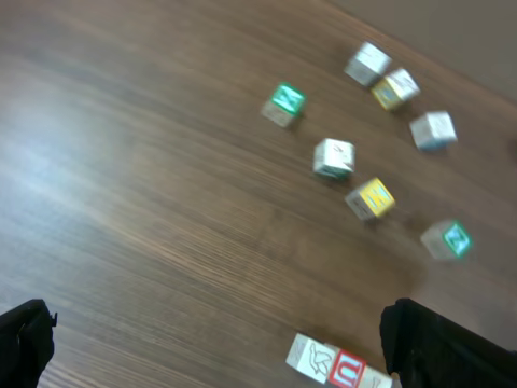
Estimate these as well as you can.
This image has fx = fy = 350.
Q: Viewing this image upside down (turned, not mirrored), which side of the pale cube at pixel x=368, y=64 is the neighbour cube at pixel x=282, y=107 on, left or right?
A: right
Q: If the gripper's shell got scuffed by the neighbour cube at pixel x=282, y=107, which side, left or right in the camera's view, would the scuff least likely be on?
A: left
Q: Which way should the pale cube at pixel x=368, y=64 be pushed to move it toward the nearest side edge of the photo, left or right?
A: right
